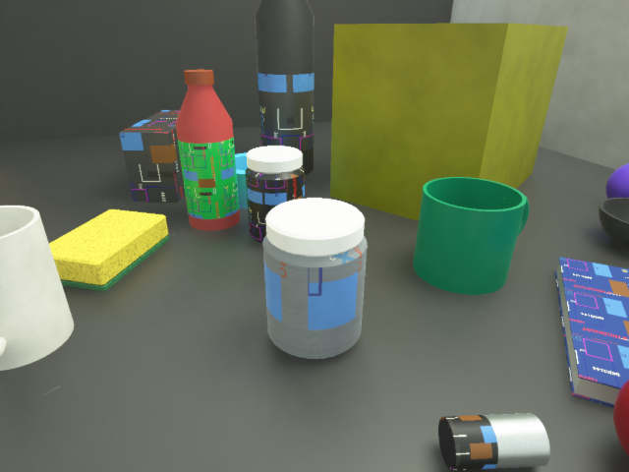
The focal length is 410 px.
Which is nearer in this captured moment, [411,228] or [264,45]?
[411,228]

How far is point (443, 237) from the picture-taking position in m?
0.360

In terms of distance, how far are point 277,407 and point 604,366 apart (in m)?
0.215

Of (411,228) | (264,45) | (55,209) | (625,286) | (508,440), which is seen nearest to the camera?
(508,440)

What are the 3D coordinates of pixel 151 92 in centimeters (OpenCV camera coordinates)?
(-36.1, -31.8, 91.6)

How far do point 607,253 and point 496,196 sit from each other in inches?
6.11

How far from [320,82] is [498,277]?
2.617 ft

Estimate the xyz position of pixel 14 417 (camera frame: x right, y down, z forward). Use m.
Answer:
(-0.183, 0.111, 0.252)

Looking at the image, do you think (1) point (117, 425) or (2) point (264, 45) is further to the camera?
(2) point (264, 45)

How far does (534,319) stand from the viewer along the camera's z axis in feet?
1.118

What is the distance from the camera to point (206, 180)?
18.13 inches

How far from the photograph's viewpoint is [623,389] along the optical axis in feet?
0.728

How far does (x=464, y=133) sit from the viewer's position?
444mm

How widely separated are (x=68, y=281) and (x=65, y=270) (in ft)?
0.040

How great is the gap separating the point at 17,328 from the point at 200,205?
22.9 cm

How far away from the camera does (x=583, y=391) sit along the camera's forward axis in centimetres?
26.7

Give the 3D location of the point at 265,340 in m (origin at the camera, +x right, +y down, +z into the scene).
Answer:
(-0.037, 0.080, 0.315)

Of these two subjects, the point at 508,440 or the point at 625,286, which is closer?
the point at 508,440

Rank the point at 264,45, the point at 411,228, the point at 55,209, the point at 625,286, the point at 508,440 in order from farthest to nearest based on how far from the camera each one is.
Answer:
the point at 264,45, the point at 55,209, the point at 411,228, the point at 625,286, the point at 508,440

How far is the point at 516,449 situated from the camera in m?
0.212

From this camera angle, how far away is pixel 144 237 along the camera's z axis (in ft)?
1.378

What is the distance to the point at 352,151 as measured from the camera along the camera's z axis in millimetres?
542

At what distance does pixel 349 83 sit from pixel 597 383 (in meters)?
0.400
